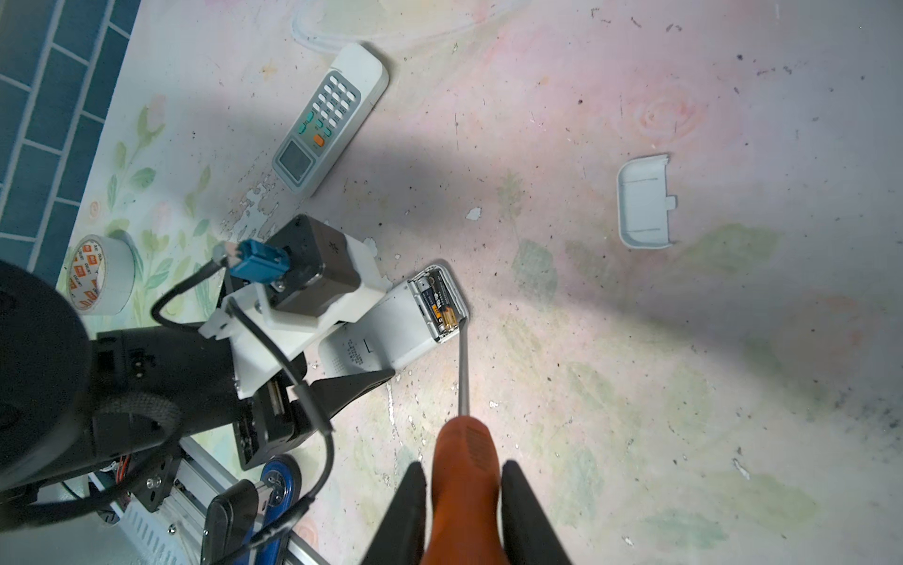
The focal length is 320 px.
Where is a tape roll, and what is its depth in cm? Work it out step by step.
Location: (101, 267)
Endpoints: (101, 236), (101, 314)
Size in pixels = 314 - 236 = 78 px
Real size ~ 8.9 cm
Distance = focal length * real size / size in pixels = 320 * 8.9 / 78 = 36.5 cm
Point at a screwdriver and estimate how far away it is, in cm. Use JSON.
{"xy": [465, 540], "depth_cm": 6.7}
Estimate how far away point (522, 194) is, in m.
0.242
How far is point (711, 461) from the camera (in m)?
0.193
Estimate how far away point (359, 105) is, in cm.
27.9
